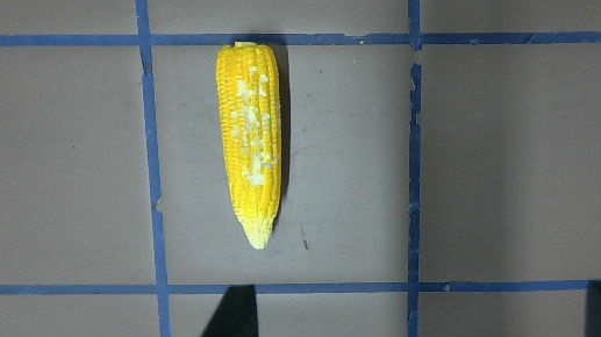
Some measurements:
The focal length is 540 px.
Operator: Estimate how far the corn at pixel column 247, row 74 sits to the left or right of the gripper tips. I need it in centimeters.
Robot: Left: 11.8 cm.
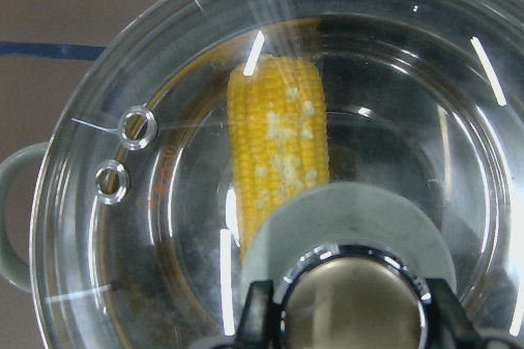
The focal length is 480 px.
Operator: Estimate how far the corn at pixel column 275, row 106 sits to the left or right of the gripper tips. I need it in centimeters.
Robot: Left: 2.9 cm.
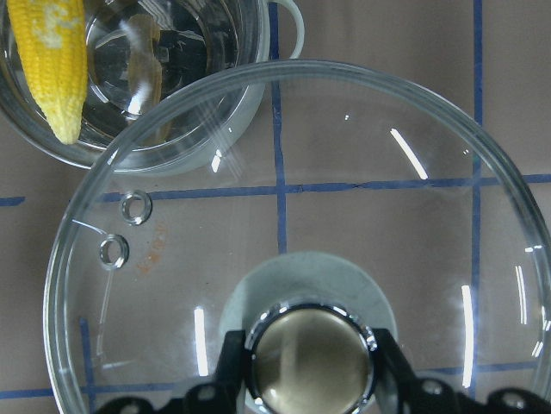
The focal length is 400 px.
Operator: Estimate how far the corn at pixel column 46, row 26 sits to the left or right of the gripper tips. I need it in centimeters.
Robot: Left: 19.3 cm.
